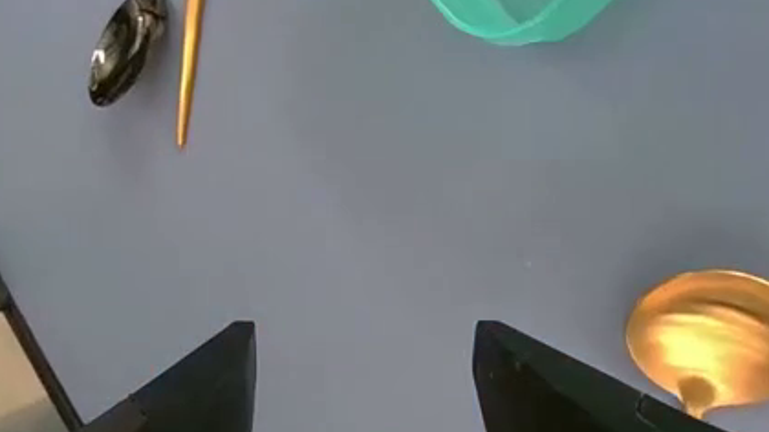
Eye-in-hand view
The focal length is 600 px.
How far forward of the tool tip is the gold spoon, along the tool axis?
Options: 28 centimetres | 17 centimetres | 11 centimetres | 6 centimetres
6 centimetres
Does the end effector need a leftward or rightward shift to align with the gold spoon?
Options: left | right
right
